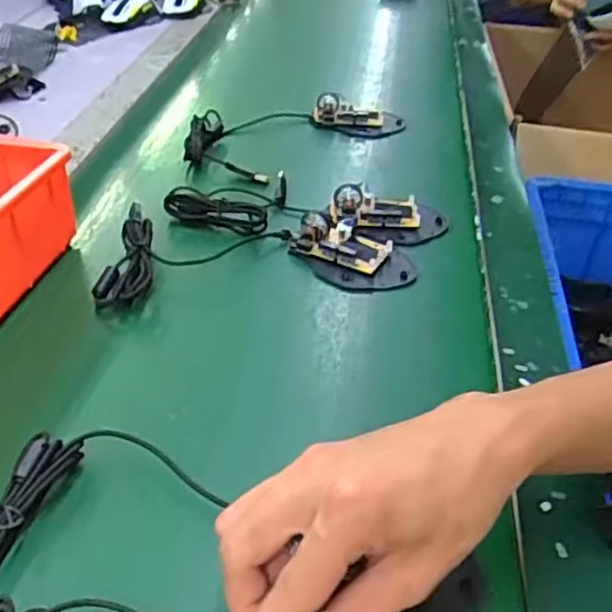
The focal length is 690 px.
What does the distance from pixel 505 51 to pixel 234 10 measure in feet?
1.54

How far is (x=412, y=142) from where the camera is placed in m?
0.76

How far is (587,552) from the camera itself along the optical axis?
367mm

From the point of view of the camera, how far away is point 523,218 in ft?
2.07

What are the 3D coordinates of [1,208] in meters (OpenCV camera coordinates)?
(-0.210, -0.067, 0.464)

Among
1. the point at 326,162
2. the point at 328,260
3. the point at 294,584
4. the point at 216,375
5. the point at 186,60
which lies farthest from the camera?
the point at 186,60

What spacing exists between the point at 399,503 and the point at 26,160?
0.42 meters

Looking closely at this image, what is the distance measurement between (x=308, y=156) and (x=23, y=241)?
0.32 metres

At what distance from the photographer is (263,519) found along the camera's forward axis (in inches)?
11.37

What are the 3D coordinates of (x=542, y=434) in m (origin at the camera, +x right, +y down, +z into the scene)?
(0.106, 0.058, 0.314)

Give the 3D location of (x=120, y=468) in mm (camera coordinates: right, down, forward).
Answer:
(-111, 97, 404)

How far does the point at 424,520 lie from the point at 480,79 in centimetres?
75.2

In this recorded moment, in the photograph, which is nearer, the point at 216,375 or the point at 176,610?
the point at 176,610

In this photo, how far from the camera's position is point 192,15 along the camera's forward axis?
42.44 inches

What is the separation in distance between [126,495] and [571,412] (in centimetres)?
25.3

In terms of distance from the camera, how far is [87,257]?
578 mm

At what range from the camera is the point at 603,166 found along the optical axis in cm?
103.5

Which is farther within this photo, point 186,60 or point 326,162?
point 186,60

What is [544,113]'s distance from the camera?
124.7cm

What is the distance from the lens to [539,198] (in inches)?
32.54

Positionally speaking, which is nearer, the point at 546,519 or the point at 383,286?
the point at 546,519

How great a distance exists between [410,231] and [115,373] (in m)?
0.28

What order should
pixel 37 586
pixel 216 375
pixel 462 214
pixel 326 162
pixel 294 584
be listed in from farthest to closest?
pixel 326 162 > pixel 462 214 > pixel 216 375 > pixel 37 586 > pixel 294 584
